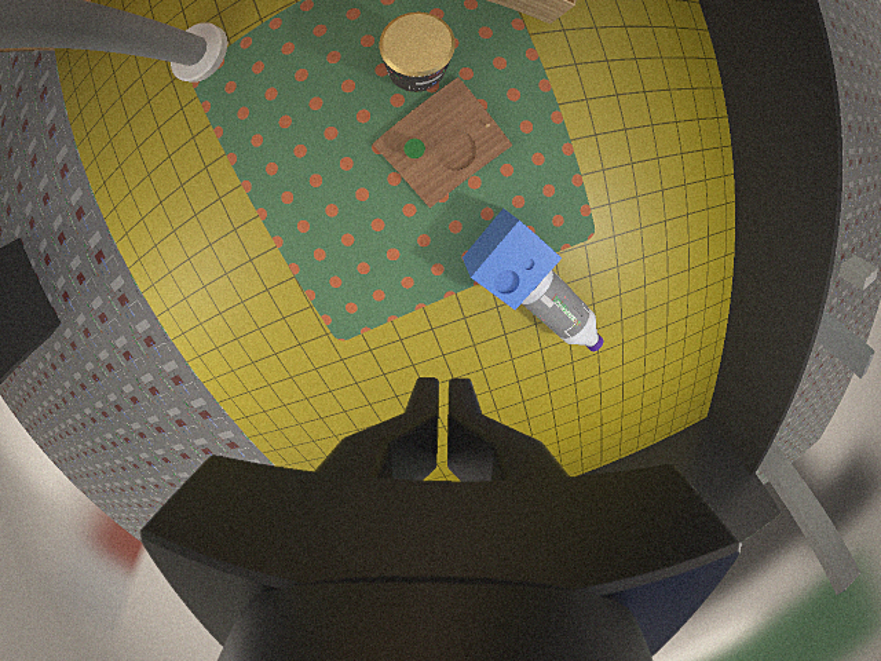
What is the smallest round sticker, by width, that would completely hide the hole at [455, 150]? around 5.3 cm
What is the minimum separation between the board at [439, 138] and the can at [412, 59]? around 0.8 cm
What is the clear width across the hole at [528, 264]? around 1.5 cm
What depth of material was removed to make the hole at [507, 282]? around 0.8 cm
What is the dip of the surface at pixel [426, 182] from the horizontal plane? around 0 degrees
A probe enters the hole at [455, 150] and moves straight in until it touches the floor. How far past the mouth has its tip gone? around 0.6 cm
